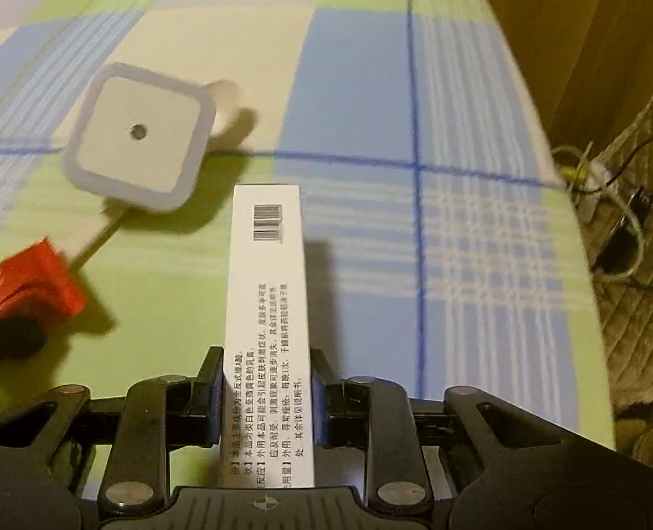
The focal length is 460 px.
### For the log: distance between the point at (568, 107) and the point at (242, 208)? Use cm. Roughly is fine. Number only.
77

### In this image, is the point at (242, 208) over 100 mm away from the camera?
Yes.

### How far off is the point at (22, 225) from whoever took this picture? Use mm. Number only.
213

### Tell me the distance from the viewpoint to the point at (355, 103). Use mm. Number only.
266

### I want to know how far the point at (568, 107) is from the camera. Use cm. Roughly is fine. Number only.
71

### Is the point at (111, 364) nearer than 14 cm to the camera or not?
No.

